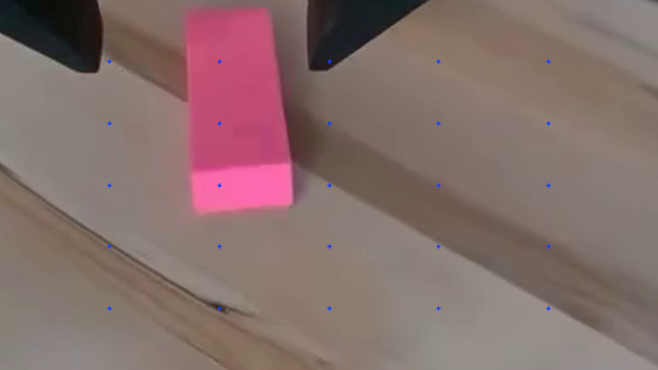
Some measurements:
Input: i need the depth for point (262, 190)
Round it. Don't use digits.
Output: Eleven centimetres.
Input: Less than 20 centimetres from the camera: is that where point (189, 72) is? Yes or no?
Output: Yes.
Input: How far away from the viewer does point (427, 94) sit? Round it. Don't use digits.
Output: Thirteen centimetres.
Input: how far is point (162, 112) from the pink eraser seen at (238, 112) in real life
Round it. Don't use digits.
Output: Two centimetres.
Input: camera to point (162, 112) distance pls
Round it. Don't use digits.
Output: Twelve centimetres.
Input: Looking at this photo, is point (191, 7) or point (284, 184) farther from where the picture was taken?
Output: Point (191, 7).
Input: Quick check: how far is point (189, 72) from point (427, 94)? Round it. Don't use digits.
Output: Six centimetres.
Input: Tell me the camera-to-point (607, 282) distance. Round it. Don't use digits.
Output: Twelve centimetres.
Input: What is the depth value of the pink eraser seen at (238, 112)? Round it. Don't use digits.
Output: Twelve centimetres.
